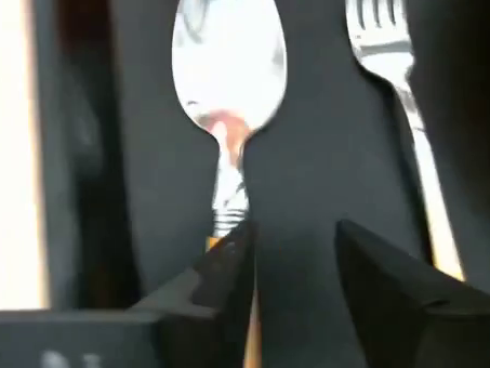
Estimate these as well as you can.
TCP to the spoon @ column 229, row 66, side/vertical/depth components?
left 0.9in, up 1.9in, forward 1.7in
